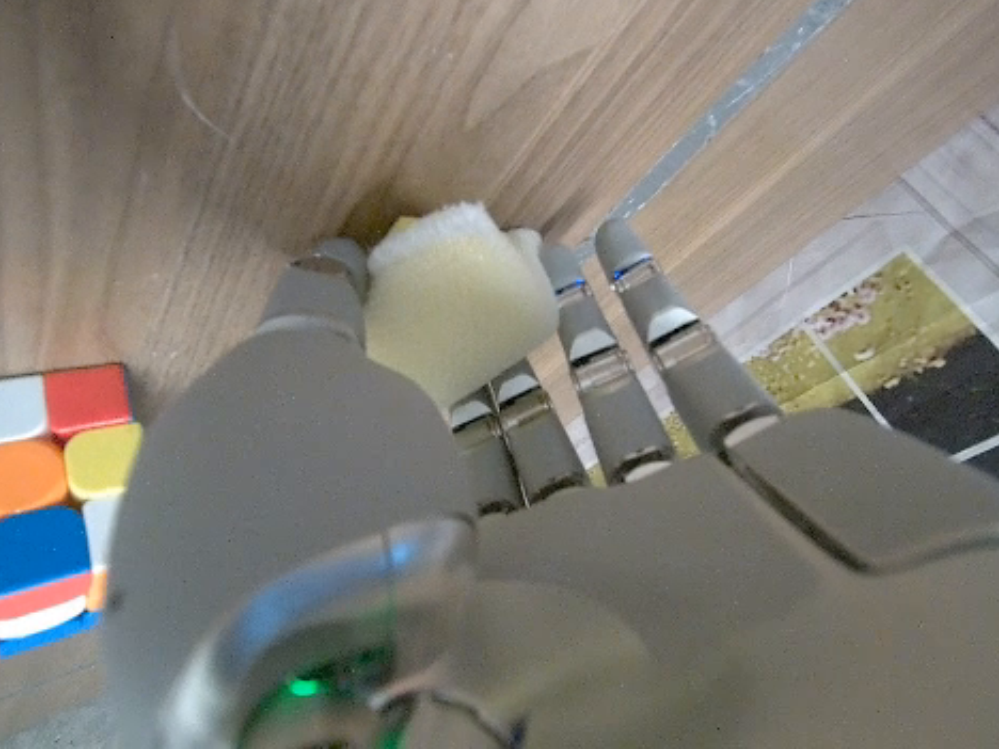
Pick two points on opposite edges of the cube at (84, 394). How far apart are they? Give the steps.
True span ≈ 1.7 cm
Opposite edges: (80, 367), (91, 428)
Span in pixels = √((91 − 80)² + (428 − 367)²) = 62 px
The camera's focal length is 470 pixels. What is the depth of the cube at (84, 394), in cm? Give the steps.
Depth = focal length × true span ÷ span in pixels = 470 × 1.7 ÷ 62 = 12.9 cm
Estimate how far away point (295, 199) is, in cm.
12.2
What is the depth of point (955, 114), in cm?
28.8
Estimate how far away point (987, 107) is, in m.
0.302
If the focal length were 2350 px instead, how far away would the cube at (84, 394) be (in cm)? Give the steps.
Depth = focal length × true span ÷ span in pixels = 2350 × 1.7 ÷ 62 = 64.4 cm
